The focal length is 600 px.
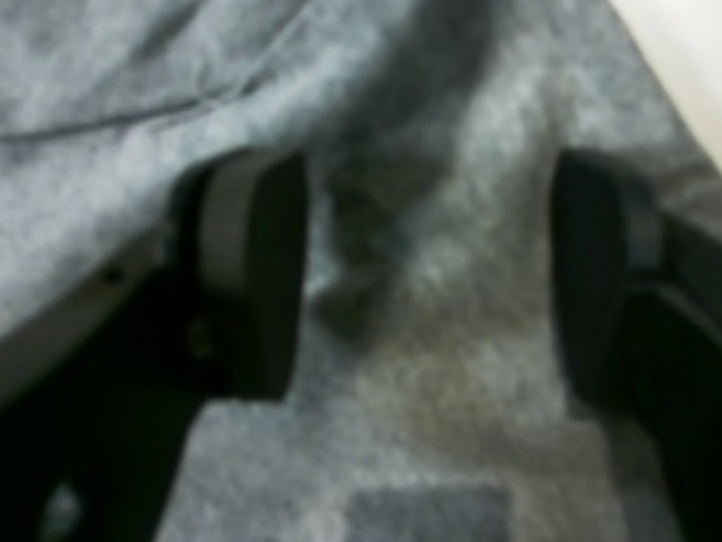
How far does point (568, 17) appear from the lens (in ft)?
0.369

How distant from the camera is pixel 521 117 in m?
0.109

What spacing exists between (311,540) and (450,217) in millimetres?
70

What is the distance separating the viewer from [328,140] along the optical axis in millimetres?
117

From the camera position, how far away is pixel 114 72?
0.139m

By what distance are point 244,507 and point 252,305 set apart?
0.204 ft

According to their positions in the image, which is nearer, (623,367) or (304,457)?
(623,367)

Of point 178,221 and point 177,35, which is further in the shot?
point 177,35

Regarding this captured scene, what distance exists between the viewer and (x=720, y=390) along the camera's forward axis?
2.52 inches

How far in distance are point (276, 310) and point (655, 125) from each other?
79 millimetres

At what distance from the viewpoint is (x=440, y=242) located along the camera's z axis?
111 millimetres

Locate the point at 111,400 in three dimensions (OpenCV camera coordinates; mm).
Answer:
(-29, 15, 75)

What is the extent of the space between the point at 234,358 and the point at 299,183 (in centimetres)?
3.1

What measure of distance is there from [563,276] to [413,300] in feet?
0.092

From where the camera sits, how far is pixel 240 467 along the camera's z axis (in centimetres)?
12.9

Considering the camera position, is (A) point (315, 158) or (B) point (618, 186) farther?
(A) point (315, 158)

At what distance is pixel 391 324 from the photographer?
0.380 ft

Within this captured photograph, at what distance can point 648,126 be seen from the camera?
0.110 meters

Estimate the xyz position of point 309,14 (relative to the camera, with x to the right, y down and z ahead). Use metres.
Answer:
(-0.011, -0.055, 0.126)

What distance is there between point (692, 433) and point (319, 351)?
0.069 m

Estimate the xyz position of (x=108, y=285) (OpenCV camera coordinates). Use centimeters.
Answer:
(-3.1, 0.2, 8.0)
